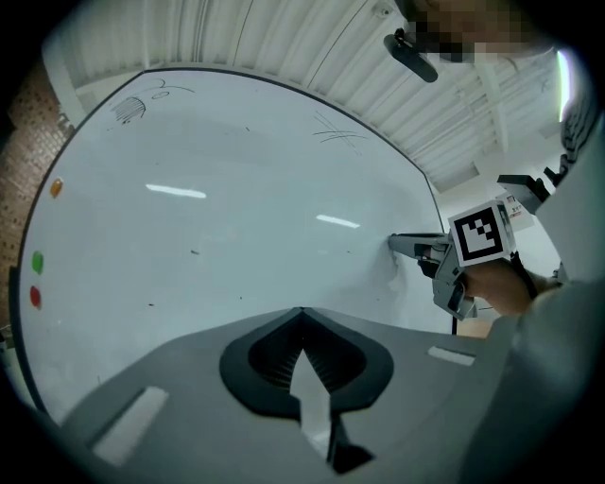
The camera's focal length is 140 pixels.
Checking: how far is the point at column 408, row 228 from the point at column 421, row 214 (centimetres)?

15.1 centimetres.

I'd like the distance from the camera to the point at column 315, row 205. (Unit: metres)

0.198 metres.

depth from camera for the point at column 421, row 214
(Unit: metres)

0.385 metres.

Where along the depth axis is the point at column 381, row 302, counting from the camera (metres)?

0.207 metres.

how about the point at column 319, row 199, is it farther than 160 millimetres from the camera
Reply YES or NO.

YES.

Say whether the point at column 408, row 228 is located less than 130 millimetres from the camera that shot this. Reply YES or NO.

NO.

